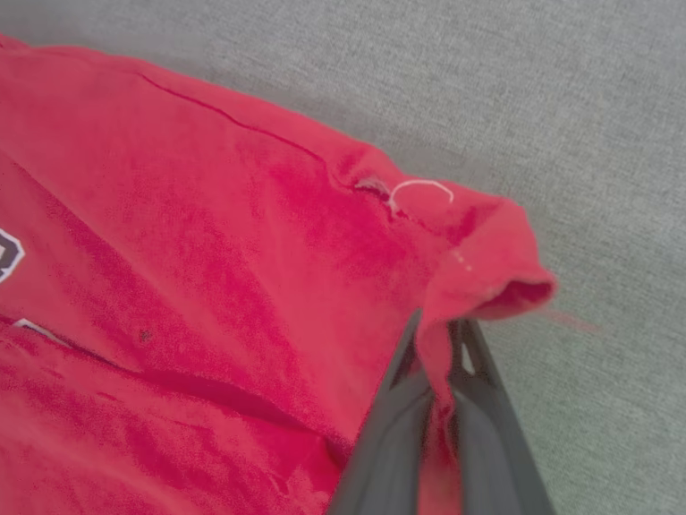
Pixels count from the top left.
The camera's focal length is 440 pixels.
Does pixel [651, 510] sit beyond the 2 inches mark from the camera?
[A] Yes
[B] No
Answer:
A
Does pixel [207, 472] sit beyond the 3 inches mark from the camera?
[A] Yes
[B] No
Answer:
A
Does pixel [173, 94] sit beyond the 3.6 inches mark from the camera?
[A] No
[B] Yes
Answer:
B
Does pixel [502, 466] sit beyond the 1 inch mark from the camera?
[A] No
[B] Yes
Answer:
B
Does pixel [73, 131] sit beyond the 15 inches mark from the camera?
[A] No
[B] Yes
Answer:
A
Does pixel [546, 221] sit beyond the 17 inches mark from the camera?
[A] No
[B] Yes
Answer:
A
